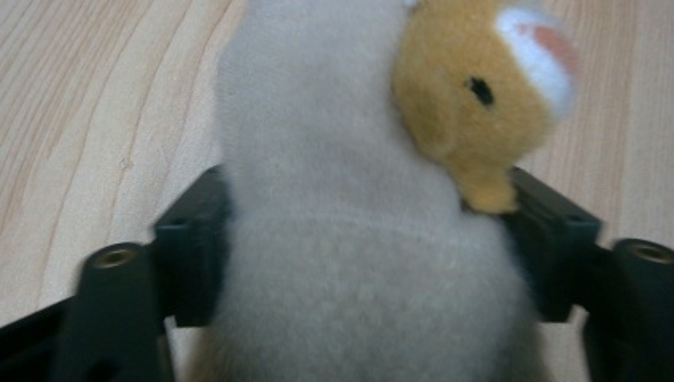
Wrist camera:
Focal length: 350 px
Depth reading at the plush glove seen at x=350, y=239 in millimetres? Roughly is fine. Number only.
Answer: 72
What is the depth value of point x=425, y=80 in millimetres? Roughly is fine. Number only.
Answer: 71
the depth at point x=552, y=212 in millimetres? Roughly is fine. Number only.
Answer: 73
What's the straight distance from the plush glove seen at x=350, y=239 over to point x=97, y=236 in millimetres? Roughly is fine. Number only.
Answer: 82
